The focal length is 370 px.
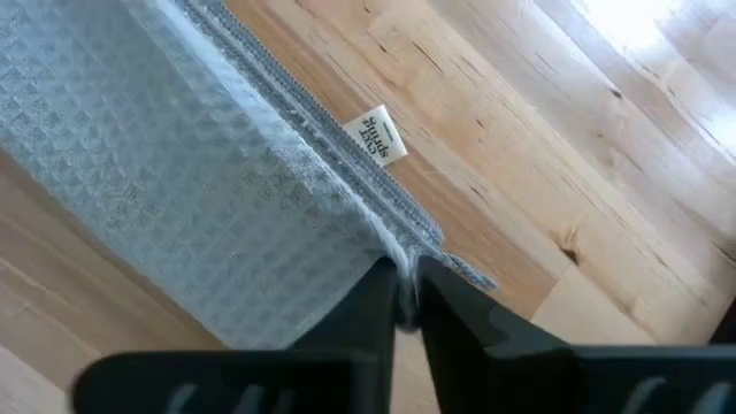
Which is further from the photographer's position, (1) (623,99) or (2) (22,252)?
(1) (623,99)

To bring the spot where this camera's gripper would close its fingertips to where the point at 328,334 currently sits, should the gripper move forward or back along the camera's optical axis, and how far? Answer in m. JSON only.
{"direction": "back", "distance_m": 0.047}

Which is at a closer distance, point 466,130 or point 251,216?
point 251,216

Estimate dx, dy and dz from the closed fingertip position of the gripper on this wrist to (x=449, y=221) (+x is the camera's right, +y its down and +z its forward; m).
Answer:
(0.024, -0.012, 0.064)

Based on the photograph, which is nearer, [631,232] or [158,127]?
[158,127]

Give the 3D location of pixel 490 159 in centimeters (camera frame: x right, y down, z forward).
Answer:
(5.6, -2.4, 18.0)

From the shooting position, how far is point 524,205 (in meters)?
0.182

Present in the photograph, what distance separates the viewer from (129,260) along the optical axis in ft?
0.464

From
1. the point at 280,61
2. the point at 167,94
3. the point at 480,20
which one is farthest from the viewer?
the point at 480,20

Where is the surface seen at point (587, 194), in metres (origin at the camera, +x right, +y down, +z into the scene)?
(0.109, -0.007, 0.189)

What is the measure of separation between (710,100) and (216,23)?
26.2cm

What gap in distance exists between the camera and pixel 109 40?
0.130m

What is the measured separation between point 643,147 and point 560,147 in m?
0.051

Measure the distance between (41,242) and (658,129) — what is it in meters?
0.294

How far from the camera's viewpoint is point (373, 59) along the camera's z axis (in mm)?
173

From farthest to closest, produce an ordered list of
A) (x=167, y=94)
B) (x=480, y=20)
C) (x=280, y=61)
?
(x=480, y=20) > (x=280, y=61) > (x=167, y=94)

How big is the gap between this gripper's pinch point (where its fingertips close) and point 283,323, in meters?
0.054

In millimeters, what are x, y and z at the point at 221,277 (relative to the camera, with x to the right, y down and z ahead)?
(-56, 25, 135)

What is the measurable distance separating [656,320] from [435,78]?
16.8cm

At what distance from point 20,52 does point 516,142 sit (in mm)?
204

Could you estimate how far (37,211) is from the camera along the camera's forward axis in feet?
0.466

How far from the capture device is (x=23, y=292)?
13.9 cm

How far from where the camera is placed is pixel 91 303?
143 millimetres

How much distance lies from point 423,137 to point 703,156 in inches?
6.40

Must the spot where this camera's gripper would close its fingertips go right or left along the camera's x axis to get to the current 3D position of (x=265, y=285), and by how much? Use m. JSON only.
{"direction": "left", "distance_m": 0.049}

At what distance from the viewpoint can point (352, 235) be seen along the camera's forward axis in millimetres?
123

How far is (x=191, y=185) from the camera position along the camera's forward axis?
13.2 cm
